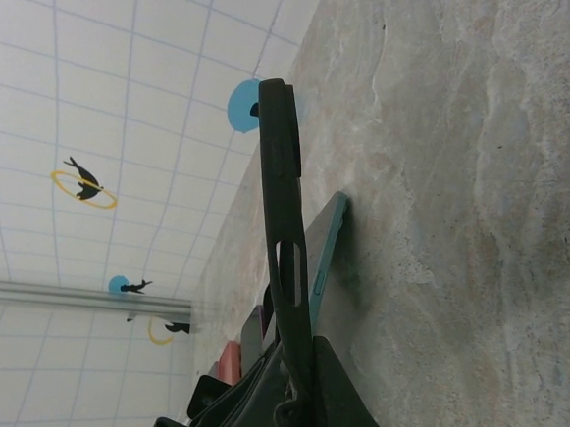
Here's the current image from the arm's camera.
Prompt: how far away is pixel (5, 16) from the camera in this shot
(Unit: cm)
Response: Its depth is about 44.2 cm.

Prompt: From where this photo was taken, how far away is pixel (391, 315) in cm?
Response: 21.6 cm.

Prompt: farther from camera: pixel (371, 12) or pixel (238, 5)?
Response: Pixel (238, 5) is deeper.

